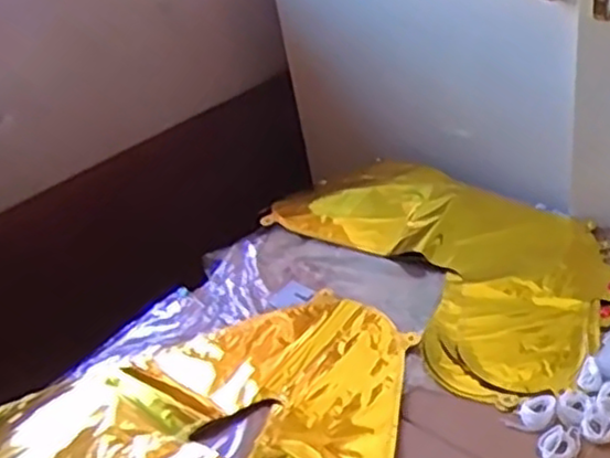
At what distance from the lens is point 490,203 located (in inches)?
33.37

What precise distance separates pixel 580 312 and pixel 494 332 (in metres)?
0.083

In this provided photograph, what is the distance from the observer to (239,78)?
142.6 cm

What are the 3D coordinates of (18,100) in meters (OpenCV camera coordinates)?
(-0.344, -0.156, 1.052)

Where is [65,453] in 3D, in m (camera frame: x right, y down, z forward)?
(-0.185, 0.179, 0.651)

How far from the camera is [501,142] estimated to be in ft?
3.959

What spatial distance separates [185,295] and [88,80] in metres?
0.483

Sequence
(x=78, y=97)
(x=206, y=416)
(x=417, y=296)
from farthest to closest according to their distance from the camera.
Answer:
(x=78, y=97), (x=417, y=296), (x=206, y=416)

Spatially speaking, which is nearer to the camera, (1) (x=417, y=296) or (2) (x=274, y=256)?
(1) (x=417, y=296)

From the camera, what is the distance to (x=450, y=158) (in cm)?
126.0

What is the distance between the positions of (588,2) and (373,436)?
42.5cm

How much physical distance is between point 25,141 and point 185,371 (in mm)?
540

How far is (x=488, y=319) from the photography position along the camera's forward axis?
0.678 m

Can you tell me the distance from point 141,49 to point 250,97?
0.549ft

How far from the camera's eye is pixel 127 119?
1.261 meters

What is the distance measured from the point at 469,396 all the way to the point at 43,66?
2.356 ft

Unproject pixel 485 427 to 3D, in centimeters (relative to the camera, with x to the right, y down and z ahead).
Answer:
(14.3, 15.8, 58.9)

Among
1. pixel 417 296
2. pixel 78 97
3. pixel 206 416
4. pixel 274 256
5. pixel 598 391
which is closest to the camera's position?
pixel 598 391

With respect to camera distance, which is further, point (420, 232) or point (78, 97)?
point (78, 97)

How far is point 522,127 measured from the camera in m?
1.179

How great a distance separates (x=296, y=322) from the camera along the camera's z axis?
0.730 m

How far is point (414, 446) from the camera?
0.591 meters

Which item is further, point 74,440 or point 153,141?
point 153,141
